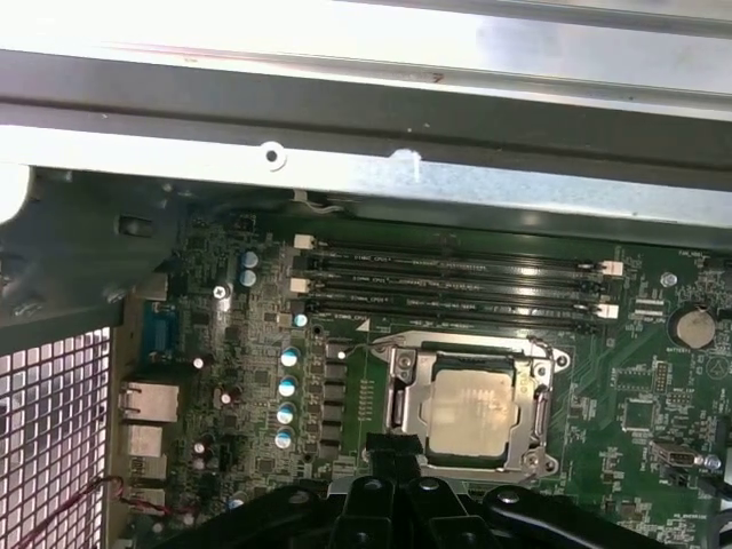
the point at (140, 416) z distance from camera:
20.2 centimetres
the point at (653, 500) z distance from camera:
24.1 centimetres
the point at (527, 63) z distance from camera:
25.2 centimetres
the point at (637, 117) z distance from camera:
7.8 centimetres
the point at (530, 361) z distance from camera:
22.9 centimetres
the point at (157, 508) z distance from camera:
21.8 centimetres
